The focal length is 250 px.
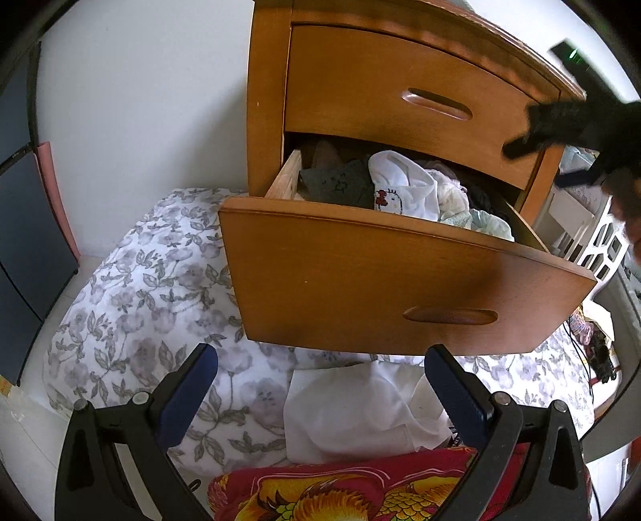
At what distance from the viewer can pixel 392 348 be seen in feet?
0.739

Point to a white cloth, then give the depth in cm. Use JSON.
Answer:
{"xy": [361, 413], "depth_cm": 22.8}

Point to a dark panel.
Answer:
(24,249)

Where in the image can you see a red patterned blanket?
(341,493)

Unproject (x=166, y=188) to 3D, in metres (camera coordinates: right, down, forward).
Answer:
(-0.561, -0.316, 0.731)

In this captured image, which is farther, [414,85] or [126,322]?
[126,322]

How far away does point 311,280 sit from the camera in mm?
167

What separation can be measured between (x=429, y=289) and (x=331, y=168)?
0.737 feet

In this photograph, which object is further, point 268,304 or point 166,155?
point 166,155

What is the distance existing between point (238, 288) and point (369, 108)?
24.9 centimetres

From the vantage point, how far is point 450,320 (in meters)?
0.189

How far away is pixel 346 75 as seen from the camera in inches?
8.34

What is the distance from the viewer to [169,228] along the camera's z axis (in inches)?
21.21

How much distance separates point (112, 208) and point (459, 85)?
4.161ft

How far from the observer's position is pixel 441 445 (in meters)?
0.208

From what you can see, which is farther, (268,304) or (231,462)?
(231,462)

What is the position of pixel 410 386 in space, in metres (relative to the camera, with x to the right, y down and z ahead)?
(0.118, 0.145, 0.280)

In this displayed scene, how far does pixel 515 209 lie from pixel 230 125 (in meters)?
0.721

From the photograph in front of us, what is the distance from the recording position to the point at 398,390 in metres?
0.286

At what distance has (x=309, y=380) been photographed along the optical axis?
0.322m
